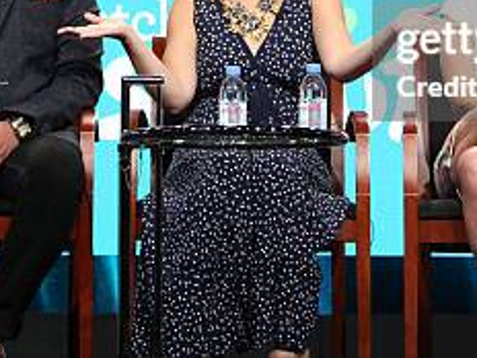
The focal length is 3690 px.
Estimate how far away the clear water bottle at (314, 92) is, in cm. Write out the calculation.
Opposite edges: (313, 63), (312, 130)
Physical size: about 16.8 cm
Apparent size = sqrt((313 - 312)^2 + (130 - 63)^2) = 67 px
Depth = focal length * physical size / apparent size = 3690 * 16.8 / 67 = 925.3 cm
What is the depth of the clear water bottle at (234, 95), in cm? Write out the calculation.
Opposite edges: (232, 64), (232, 127)
Physical size: about 15.6 cm
Apparent size = 127 - 64 = 63 px
Depth = focal length * physical size / apparent size = 3690 * 15.6 / 63 = 913.7 cm
